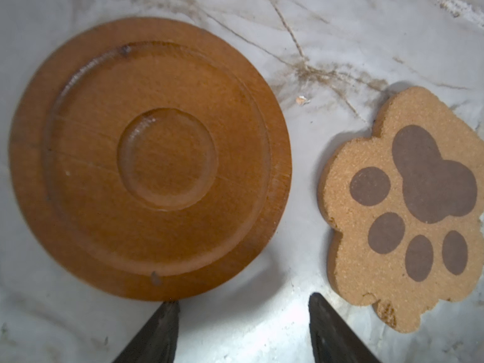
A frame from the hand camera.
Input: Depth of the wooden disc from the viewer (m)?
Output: 0.080 m.
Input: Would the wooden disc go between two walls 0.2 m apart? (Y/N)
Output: Y.
